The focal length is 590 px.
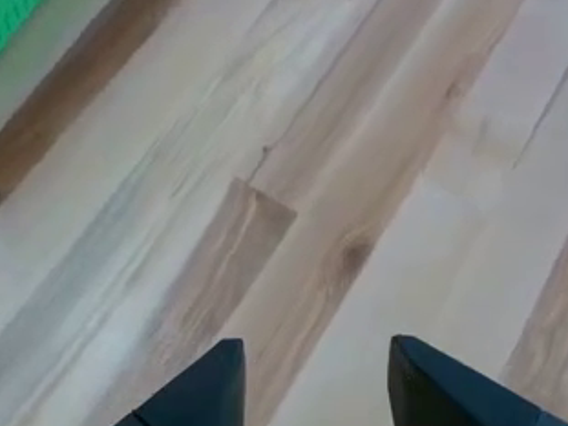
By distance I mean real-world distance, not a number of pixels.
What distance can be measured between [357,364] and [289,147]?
0.125 m

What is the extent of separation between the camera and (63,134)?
324 mm

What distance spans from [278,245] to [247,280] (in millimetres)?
25

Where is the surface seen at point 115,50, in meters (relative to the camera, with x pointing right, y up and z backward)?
(-0.098, 0.094, -0.349)

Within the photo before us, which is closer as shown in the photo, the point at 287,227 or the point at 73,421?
the point at 73,421

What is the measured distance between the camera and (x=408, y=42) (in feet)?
1.231

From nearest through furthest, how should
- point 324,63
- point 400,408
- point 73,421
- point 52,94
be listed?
point 400,408
point 73,421
point 52,94
point 324,63

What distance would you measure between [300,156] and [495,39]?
15.4 centimetres

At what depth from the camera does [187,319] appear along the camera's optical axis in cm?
29.1

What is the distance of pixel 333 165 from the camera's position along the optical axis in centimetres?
33.5

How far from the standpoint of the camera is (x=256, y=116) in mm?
342

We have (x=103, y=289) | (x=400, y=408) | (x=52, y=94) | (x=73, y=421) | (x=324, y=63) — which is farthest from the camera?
(x=324, y=63)

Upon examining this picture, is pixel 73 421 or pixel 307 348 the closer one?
pixel 73 421

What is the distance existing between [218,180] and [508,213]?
16.2 centimetres

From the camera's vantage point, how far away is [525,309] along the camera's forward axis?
31.3 centimetres

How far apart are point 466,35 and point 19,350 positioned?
31.7 cm

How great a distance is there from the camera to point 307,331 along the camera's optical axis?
0.969 ft

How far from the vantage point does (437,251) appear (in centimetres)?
32.1

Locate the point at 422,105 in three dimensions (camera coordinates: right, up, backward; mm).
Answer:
(81, 63, -358)

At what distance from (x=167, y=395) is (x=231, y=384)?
0.033ft

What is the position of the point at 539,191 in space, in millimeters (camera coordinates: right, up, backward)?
(145, 12, -343)

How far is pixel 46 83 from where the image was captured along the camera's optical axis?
0.335 m

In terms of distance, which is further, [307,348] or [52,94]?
[52,94]
